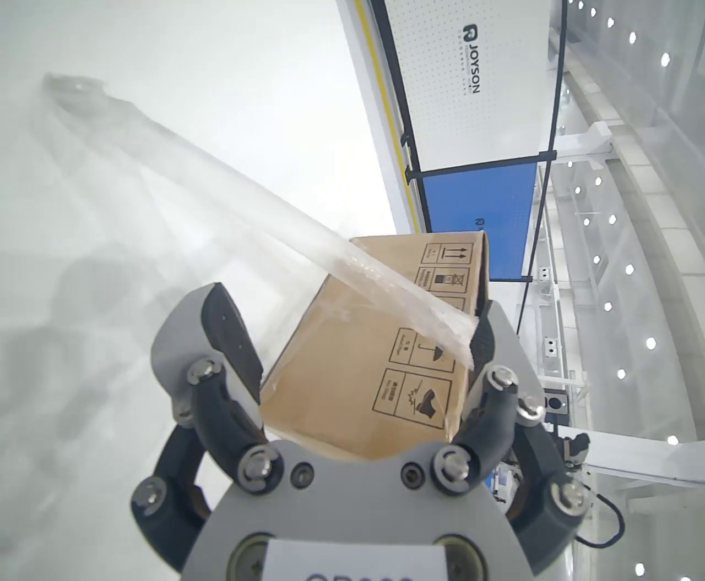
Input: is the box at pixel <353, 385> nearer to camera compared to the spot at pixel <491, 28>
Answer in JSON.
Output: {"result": true}
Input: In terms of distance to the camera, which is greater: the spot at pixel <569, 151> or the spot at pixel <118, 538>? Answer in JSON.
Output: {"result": "spot at pixel <569, 151>"}
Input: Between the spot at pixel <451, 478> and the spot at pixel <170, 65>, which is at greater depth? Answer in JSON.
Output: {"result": "spot at pixel <170, 65>"}
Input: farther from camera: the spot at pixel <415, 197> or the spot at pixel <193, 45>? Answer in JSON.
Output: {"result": "spot at pixel <415, 197>"}
